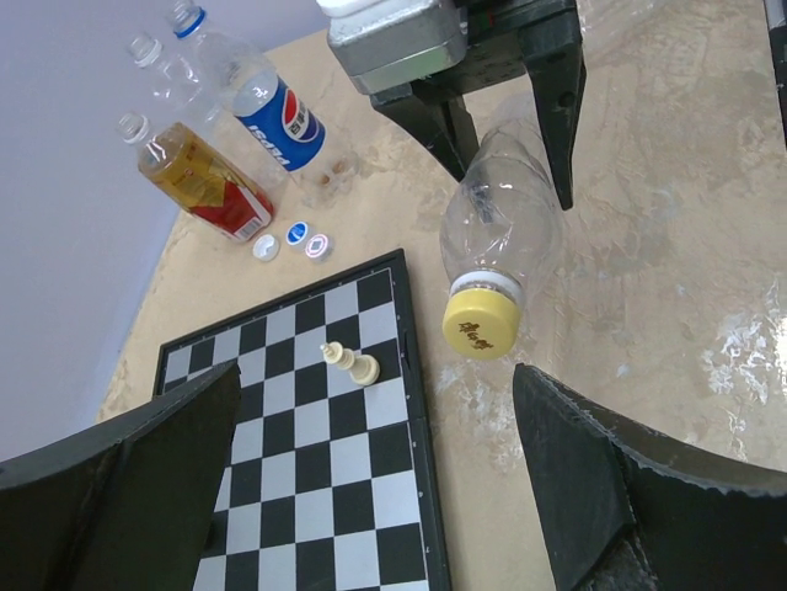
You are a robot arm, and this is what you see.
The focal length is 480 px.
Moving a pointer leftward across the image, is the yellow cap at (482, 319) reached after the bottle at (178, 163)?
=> No.
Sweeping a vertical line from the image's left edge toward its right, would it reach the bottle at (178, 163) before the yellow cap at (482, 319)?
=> Yes.
